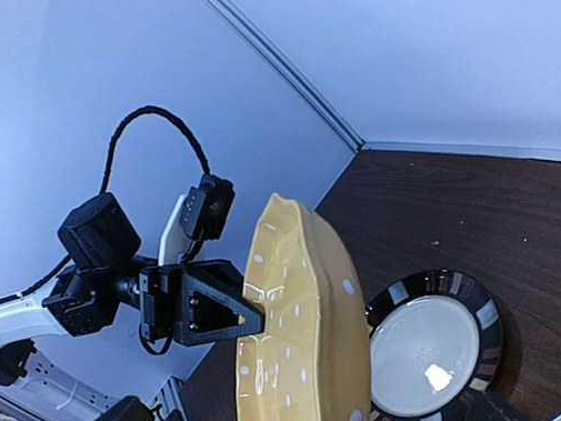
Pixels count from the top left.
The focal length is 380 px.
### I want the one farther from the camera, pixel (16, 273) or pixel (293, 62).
pixel (293, 62)

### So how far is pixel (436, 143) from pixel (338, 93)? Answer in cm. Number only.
24.8

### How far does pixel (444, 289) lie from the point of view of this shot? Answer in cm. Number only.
42.9

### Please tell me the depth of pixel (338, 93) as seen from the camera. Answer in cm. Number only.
79.2

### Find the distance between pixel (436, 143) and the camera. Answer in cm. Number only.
66.1

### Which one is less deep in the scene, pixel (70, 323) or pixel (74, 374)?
pixel (70, 323)

